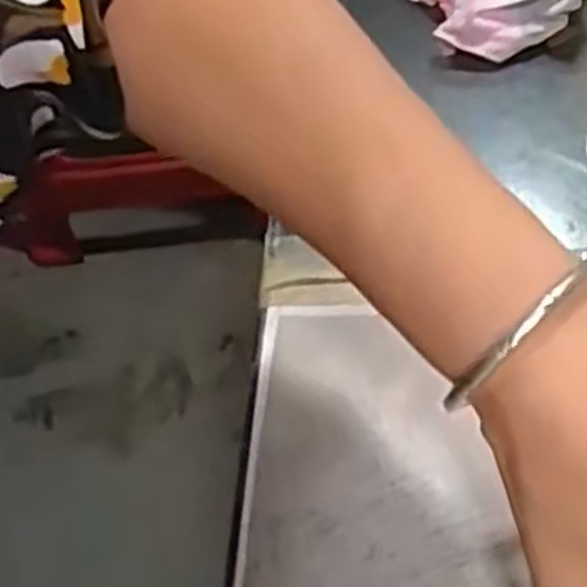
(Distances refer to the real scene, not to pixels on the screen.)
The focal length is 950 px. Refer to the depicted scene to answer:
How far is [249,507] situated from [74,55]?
171mm

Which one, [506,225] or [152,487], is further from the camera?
[152,487]

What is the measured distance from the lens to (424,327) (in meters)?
0.271

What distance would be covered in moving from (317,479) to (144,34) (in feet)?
0.550

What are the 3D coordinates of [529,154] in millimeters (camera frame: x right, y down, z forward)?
(106, -62, 417)

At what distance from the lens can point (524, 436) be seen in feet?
0.819

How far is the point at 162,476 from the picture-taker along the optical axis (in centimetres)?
124.4

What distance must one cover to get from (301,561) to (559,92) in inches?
9.56

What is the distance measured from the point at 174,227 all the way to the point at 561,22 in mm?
1027

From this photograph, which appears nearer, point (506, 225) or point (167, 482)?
point (506, 225)

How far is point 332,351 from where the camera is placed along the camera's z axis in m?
0.372

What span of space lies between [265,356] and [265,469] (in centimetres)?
4.4

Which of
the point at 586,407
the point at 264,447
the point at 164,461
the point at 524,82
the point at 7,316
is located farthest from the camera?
the point at 7,316

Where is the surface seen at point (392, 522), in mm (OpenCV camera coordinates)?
(35, 77, 335)

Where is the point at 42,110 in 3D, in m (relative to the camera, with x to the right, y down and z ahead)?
(-0.070, -0.052, 0.279)

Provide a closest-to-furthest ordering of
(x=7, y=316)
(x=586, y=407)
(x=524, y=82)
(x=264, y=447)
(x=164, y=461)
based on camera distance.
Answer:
(x=586, y=407) → (x=264, y=447) → (x=524, y=82) → (x=164, y=461) → (x=7, y=316)

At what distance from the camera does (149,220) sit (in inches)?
55.93

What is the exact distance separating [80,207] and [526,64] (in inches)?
38.13

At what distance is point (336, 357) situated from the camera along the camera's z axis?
0.370 meters

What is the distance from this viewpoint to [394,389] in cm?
35.9

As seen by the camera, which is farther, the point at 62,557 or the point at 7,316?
the point at 7,316

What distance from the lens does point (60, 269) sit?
4.725ft

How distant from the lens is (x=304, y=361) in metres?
0.373
